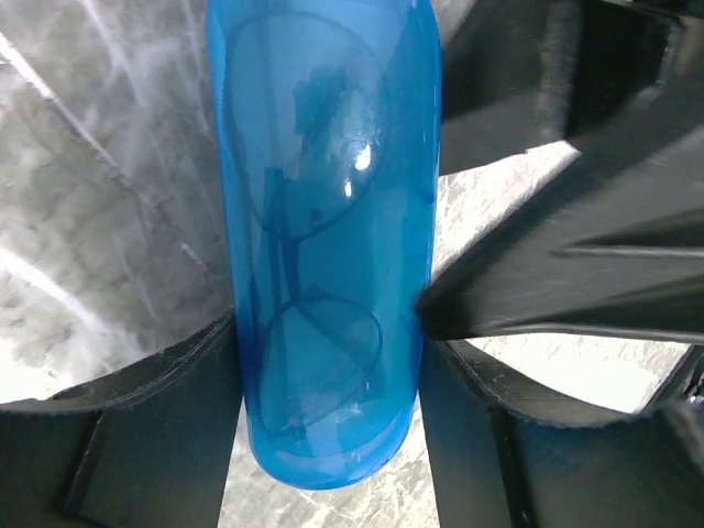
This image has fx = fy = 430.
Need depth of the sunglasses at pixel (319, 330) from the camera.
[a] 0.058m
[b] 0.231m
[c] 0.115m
c
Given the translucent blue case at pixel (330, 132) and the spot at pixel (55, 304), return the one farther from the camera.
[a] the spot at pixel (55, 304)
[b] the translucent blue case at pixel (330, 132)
a
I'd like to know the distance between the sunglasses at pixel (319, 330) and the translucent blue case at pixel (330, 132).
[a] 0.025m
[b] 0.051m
b
